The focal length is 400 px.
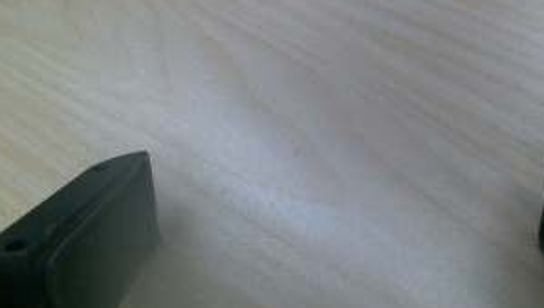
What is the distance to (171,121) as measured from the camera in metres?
0.115

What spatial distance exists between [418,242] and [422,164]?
2.1 cm

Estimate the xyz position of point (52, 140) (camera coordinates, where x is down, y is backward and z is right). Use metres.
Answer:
(-0.004, -0.116, -0.060)

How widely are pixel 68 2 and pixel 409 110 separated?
0.383 feet

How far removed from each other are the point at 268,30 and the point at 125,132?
53 millimetres

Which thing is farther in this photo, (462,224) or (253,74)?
(253,74)

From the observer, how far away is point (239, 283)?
9.5cm

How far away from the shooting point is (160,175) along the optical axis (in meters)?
0.108

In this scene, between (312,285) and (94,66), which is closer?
(312,285)

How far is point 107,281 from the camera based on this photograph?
0.232ft

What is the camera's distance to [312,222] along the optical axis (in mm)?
99

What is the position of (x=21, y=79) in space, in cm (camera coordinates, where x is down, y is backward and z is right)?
(-2.2, -12.6, -7.4)

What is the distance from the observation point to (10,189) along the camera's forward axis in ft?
0.364

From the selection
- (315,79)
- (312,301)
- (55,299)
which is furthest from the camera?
(315,79)

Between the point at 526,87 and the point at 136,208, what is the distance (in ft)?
0.355

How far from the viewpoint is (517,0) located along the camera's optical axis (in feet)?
0.402

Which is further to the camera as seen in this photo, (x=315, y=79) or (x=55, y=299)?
(x=315, y=79)

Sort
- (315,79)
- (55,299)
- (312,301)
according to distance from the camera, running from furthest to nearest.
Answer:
(315,79) → (312,301) → (55,299)

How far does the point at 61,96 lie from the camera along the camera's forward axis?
0.122m

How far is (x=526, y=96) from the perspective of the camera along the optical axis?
4.22 inches

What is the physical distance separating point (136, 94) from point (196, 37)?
0.026 metres

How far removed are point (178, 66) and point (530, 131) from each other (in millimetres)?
103

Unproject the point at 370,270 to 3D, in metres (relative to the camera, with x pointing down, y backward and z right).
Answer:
(0.027, -0.092, 0.023)
